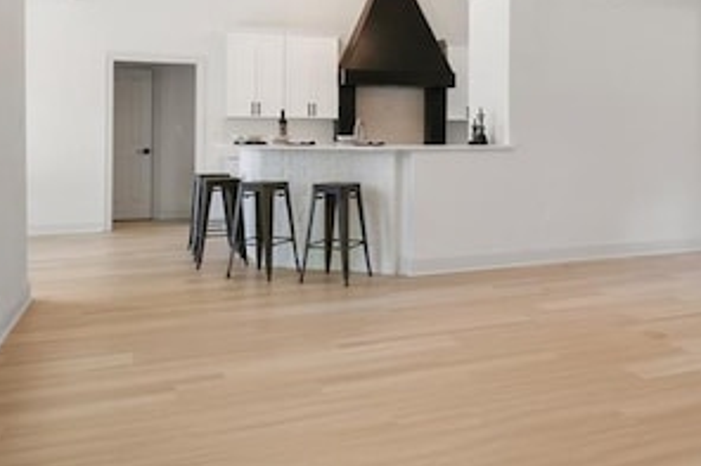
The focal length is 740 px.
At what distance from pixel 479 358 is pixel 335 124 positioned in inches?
234

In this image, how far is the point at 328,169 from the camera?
6.09 metres

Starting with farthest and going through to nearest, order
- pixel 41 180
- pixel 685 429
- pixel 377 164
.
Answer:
pixel 41 180 → pixel 377 164 → pixel 685 429

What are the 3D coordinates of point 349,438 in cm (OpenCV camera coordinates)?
(2, 72, 278)

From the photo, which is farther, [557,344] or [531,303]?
[531,303]

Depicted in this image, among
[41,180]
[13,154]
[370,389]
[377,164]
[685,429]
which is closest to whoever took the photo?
[685,429]

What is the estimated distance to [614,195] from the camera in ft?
20.5

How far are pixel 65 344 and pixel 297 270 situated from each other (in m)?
2.15

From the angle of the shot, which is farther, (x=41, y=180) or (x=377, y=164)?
(x=41, y=180)

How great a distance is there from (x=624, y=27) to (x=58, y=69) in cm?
589

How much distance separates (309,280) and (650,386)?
304 cm

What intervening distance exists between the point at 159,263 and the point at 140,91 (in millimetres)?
3869

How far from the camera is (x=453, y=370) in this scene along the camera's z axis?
3471mm

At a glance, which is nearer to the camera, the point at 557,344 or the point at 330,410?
the point at 330,410

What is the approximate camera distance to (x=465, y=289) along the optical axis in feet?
17.0

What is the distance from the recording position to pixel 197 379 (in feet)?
11.5

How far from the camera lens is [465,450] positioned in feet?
8.57

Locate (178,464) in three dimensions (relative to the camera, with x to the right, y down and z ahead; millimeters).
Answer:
(-525, 735, 2665)

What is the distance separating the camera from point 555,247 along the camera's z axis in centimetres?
609

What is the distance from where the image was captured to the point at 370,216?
5900 millimetres

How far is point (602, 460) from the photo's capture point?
2.45 metres

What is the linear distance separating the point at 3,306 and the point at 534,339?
2.77 meters

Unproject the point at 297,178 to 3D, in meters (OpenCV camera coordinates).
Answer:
(-0.40, -0.46, 6.15)
